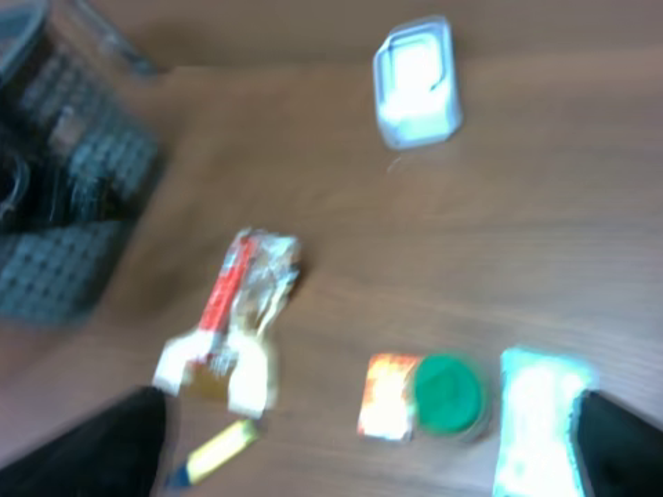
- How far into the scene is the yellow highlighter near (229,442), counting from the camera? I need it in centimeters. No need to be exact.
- About 51 centimeters from the camera.
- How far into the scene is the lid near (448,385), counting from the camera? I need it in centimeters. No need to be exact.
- About 37 centimeters from the camera.
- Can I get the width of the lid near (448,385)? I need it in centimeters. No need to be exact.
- About 6 centimeters across.
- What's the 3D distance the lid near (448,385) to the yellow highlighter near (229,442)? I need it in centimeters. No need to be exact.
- Close to 28 centimeters.
